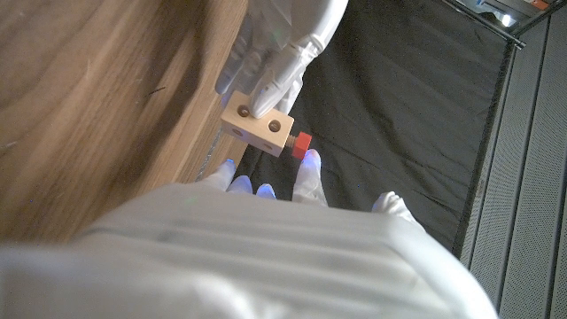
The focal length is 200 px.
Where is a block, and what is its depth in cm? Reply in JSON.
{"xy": [257, 124], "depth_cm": 17.4}
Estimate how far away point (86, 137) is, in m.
0.15
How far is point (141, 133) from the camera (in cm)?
20.5
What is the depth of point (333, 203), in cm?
65.5
